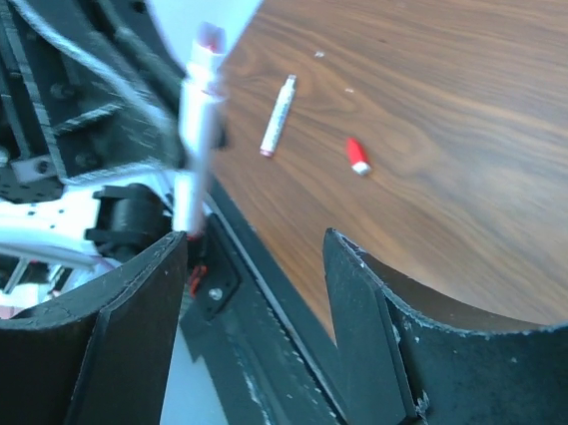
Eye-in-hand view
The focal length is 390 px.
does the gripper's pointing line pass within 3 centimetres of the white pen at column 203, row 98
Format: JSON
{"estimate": false}
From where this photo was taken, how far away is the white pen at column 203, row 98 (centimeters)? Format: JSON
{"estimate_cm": 10.4}
